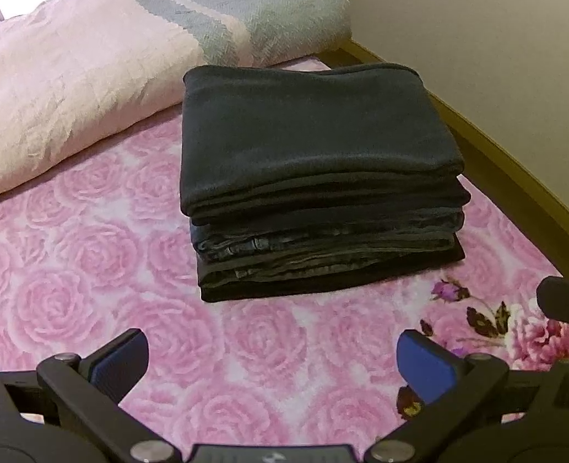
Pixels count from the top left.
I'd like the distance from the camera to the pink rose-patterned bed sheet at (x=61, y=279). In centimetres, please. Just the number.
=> 52.9
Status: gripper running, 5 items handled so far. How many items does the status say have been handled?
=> 5 items
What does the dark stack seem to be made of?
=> Folded fabric
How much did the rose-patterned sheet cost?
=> Can't tell from the photo
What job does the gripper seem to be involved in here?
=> It seems to be folding, stacking or moving laundry on a bed.
